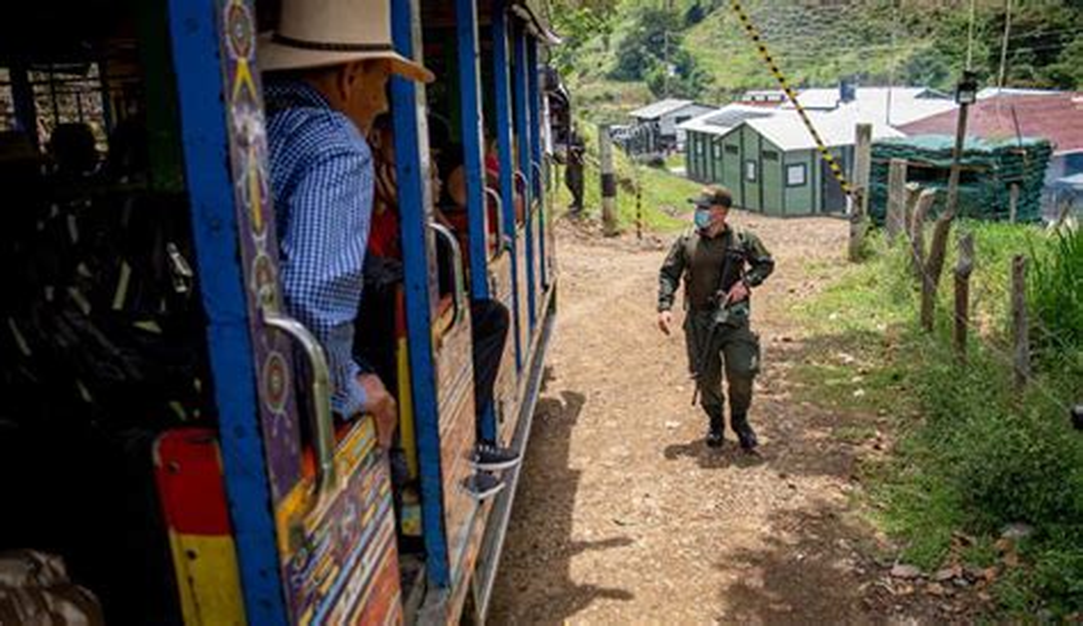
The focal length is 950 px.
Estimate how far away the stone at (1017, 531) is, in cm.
441.0
